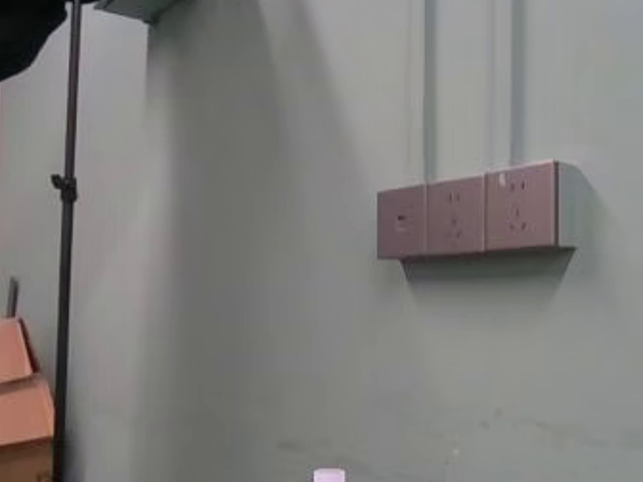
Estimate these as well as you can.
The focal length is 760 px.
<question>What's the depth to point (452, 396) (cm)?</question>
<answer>89.4</answer>
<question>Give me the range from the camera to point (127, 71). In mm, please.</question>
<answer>1710</answer>
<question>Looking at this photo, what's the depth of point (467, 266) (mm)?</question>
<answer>891</answer>
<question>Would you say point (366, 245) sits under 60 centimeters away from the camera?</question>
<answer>no</answer>
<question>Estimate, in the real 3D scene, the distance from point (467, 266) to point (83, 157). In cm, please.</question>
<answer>129.0</answer>
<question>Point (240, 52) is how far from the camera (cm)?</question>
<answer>132.3</answer>
